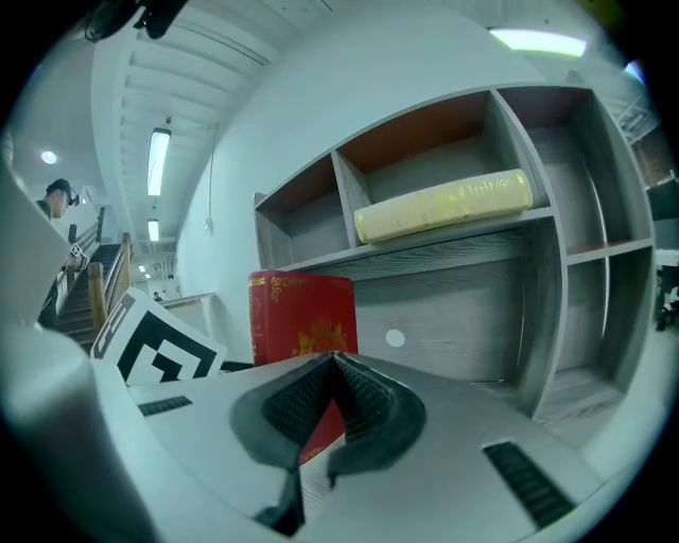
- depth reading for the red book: 18.8 centimetres
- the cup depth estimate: No cup in this image
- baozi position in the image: Not visible
